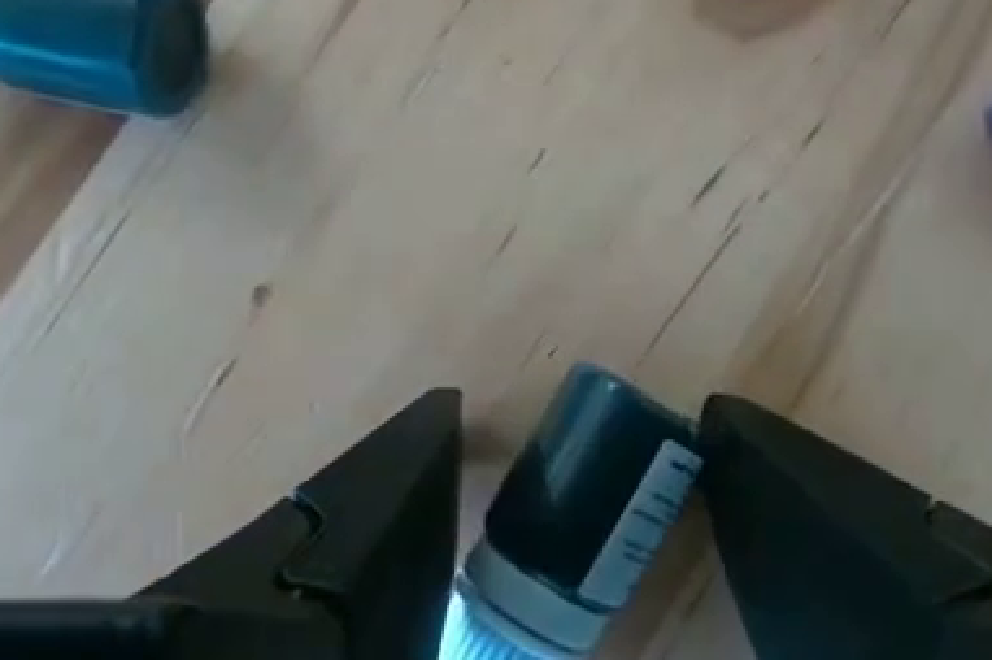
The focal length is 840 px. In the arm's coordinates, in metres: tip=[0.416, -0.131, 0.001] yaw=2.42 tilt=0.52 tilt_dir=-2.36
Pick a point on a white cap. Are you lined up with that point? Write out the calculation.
White cap: pixel (507, 653)
Where the gripper would land: (600, 436)
Offset right in the picture ≈ -0.012 m
Offset up in the picture ≈ -0.023 m
Picture right, in the arm's axes = (cos(yaw), sin(yaw)) = (cos(2.42), sin(2.42)) = (-0.751, 0.661)
Picture up, in the arm's axes = (-sin(yaw), cos(yaw)) = (-0.661, -0.751)
Move = offset right × picture right + offset up × picture up = -0.012 × (-0.751, 0.661) + (-0.023) × (-0.661, -0.751) = (0.024, 0.009) m
Target = tip + move = (0.416, -0.131) + (0.024, 0.009) = (0.440, -0.122) m
Length of the move = √(0.024² + 0.009²) = 0.026 m
Lined up (within 0.02 m)? 0.026 ≥ 0.02, so no
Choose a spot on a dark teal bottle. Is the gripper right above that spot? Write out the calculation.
Dark teal bottle: pixel (37, 29)
Where the gripper would land: (600, 436)
Offset right in the picture ≈ -0.067 m
Offset up in the picture ≈ 0.045 m
Picture right, in the arm's axes = (cos(yaw), sin(yaw)) = (cos(2.42), sin(2.42)) = (-0.751, 0.661)
Picture up, in the arm's axes = (-sin(yaw), cos(yaw)) = (-0.661, -0.751)
Move = offset right × picture right + offset up × picture up = -0.067 × (-0.751, 0.661) + 0.045 × (-0.661, -0.751) = (0.021, -0.078) m
Target = tip + move = (0.416, -0.131) + (0.021, -0.078) = (0.437, -0.209) m
Length of the move = √(0.021² + (-0.078)²) = 0.081 m
Lined up (within 0.02 m)? 0.081 ≥ 0.02, so no
